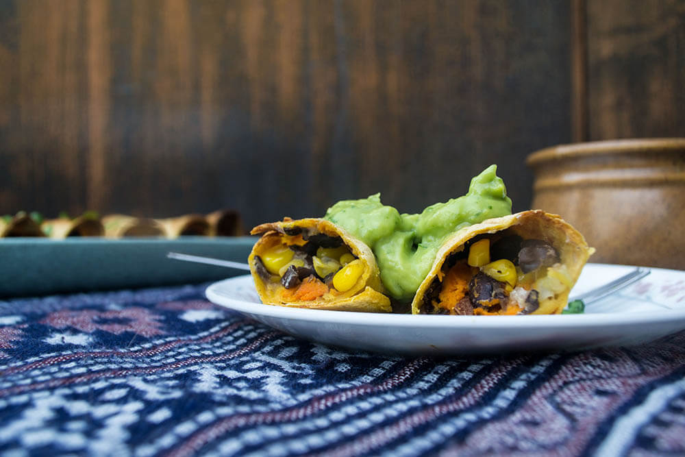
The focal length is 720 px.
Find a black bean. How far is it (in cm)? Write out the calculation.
Position in the image: (536, 255)
Opposite edges: (518, 257), (558, 253)
Apparent size = √((558 - 518)² + (257 - 253)²) = 40 px
Real size ≈ 1.3 cm
Distance from the camera = focal length · real size / apparent size = 720 · 1.3 / 40 = 23.4 cm
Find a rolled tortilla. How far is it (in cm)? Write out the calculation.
Position in the image: (496, 275)
Opposite edges: (416, 294), (591, 247)
Apparent size = √((591 - 416)² + (294 - 247)²) = 181 px
Real size ≈ 5.7 cm
Distance from the camera = focal length · real size / apparent size = 720 · 5.7 / 181 = 22.7 cm
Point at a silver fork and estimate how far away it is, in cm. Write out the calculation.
Position in the image: (581, 297)
Opposite edges: (166, 255), (649, 273)
Apparent size = √((649 - 166)² + (273 - 255)²) = 483 px
Real size ≈ 17.5 cm
Distance from the camera = focal length · real size / apparent size = 720 · 17.5 / 483 = 26.1 cm
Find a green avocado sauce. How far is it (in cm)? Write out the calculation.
Position in the image: (417, 231)
Opposite edges: (369, 246), (509, 198)
Apparent size = √((509 - 369)² + (246 - 198)²) = 148 px
Real size ≈ 4.9 cm
Distance from the camera = focal length · real size / apparent size = 720 · 4.9 / 148 = 23.8 cm
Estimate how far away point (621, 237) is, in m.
0.339
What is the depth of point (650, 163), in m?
0.337
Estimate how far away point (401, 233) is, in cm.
24.6
